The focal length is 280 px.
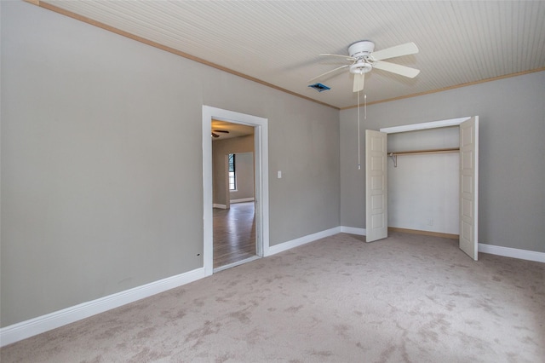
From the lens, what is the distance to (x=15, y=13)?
7.00 feet

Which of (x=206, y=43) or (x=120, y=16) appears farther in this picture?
(x=206, y=43)

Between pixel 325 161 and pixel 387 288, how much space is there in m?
2.95

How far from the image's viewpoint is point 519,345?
6.55ft

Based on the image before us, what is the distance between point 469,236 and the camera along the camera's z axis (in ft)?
13.3

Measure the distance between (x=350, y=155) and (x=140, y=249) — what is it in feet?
14.3

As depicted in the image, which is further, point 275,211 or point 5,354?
point 275,211

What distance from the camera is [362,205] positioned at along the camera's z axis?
5605 millimetres

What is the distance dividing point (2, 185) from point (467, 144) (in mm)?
5384

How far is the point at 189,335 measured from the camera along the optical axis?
2164mm

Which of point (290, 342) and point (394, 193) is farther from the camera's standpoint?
point (394, 193)

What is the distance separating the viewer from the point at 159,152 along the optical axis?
9.82ft

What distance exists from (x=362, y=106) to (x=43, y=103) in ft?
16.4

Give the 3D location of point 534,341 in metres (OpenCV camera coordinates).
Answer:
(1.93, 1.18, 2.04)

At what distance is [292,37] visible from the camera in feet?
9.31

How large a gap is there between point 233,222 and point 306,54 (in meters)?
4.93

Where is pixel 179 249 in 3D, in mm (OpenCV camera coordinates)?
(-1064, 773, 3164)

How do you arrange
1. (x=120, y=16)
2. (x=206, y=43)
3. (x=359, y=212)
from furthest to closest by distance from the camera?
(x=359, y=212) > (x=206, y=43) > (x=120, y=16)

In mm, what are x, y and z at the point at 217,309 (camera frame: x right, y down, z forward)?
(-509, 1187, 2568)

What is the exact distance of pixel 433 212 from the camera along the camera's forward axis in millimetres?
5254

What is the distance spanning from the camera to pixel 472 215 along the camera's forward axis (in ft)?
13.0

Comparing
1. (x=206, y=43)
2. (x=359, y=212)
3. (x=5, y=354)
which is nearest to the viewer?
(x=5, y=354)

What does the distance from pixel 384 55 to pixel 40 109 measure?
9.95 feet
